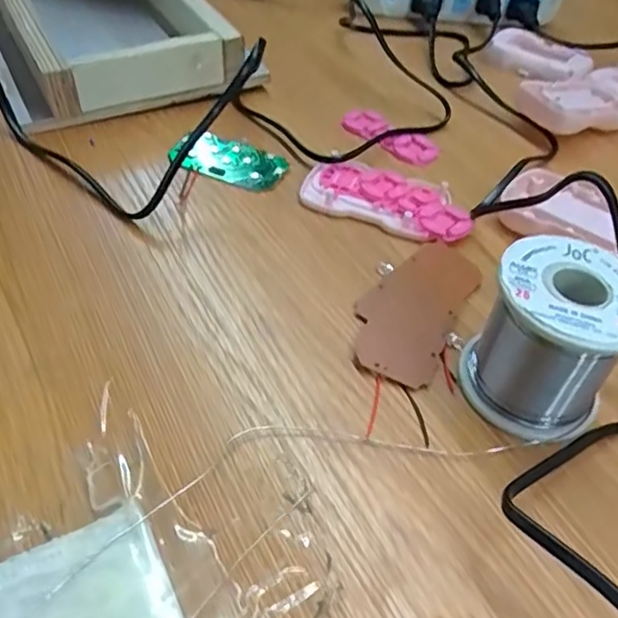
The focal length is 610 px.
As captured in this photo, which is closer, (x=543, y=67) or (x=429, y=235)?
(x=429, y=235)

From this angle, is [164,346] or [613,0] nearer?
[164,346]

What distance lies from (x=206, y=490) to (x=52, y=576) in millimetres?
59

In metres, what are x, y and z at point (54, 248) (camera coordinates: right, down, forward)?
(-0.142, -0.033, 0.340)

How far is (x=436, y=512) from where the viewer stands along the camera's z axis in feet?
0.797

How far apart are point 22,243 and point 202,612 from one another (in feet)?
0.760

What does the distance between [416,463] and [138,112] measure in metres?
0.322

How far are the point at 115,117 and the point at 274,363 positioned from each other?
0.811 feet

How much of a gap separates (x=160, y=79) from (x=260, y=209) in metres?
0.136

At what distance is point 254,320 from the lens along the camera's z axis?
30.4cm

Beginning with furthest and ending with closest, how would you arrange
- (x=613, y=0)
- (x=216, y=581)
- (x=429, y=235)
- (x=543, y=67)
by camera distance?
1. (x=613, y=0)
2. (x=543, y=67)
3. (x=429, y=235)
4. (x=216, y=581)

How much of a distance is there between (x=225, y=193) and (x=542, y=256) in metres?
0.203

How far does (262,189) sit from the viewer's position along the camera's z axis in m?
0.388

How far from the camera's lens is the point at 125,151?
452 millimetres

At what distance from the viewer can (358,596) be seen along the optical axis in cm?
21.6

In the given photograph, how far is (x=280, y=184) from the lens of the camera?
387mm

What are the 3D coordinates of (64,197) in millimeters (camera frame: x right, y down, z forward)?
(-148, -67, 370)

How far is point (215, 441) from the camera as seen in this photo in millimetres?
254

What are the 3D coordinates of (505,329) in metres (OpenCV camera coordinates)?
(0.083, 0.009, 0.262)

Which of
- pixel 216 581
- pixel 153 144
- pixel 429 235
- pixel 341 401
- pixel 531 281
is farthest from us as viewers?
pixel 153 144

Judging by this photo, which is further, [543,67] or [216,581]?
[543,67]

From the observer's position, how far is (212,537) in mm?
225

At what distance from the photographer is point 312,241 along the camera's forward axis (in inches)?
13.90
